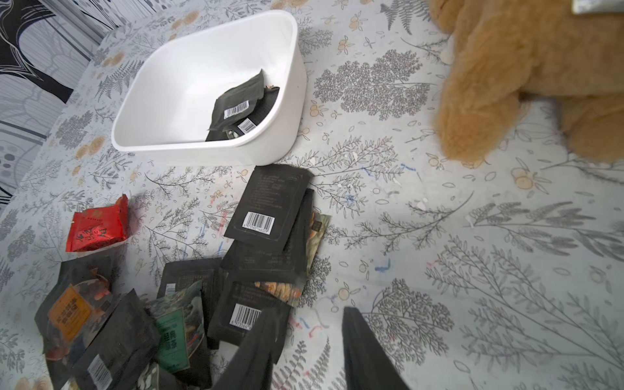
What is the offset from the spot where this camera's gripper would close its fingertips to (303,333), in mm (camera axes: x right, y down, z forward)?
(-5, 60, 92)

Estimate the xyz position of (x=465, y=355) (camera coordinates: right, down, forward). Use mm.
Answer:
(107, 102, 149)

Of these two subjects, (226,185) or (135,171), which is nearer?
(226,185)

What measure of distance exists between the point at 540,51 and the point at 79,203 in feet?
1.874

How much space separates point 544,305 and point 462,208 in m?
0.073

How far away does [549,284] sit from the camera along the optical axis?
0.147 m

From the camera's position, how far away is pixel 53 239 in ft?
1.171

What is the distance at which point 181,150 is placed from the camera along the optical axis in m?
0.226

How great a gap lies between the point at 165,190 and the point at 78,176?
0.776 feet

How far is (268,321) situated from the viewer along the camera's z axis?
8.3 centimetres

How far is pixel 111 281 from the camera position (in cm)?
28.3

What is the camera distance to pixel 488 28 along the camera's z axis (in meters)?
0.121

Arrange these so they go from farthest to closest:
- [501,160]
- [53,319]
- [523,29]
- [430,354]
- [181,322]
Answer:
[53,319] > [181,322] > [501,160] > [430,354] > [523,29]

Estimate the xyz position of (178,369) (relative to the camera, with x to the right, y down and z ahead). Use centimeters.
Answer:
(-12.4, 15.4, 20.6)

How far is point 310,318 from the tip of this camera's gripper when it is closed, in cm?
10.6

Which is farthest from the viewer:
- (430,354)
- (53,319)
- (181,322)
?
(53,319)

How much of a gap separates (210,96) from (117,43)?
1.461 feet

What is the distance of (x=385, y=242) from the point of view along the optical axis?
18.9 cm

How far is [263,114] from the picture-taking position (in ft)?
0.860

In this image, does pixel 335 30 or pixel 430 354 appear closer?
pixel 430 354

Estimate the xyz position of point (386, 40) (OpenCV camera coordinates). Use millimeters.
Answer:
(94, -173, 263)

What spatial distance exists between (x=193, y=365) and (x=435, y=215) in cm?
25.1

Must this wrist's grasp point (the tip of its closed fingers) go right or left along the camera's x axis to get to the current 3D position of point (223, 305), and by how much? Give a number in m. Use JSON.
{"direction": "left", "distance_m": 0.082}

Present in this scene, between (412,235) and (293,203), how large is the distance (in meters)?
0.109

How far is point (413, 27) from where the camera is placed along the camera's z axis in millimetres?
257

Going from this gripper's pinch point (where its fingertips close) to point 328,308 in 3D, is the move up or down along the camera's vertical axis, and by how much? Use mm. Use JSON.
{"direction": "down", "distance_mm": 40}

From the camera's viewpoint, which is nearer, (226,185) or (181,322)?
(181,322)
